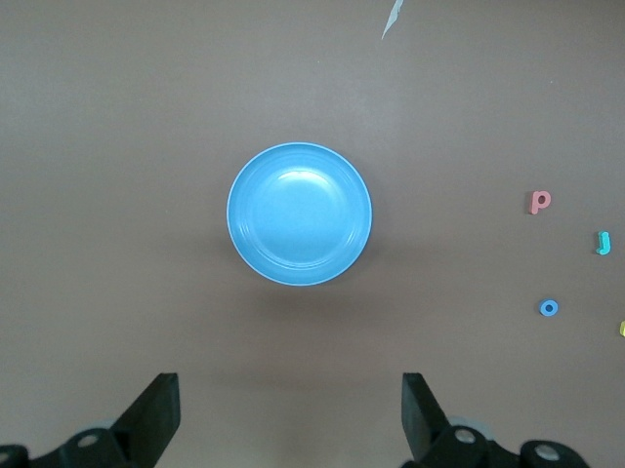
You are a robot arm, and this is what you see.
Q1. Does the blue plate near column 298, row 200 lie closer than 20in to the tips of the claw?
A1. Yes.

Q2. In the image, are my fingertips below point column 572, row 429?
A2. No.

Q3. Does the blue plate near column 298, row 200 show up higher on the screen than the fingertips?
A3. Yes.

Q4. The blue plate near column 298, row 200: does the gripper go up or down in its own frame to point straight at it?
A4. Up.

